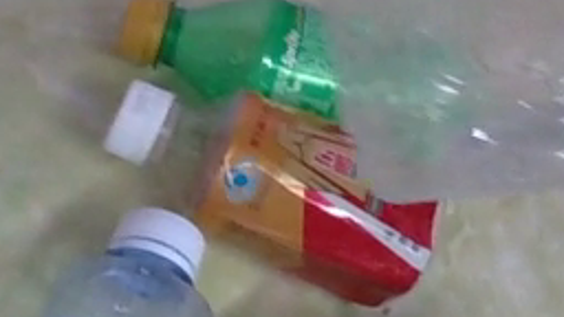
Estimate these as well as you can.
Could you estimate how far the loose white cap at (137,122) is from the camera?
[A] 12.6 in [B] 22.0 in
[A]
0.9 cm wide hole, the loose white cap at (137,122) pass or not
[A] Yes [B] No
[B]
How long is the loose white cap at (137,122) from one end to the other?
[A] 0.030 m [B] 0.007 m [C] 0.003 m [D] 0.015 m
[A]
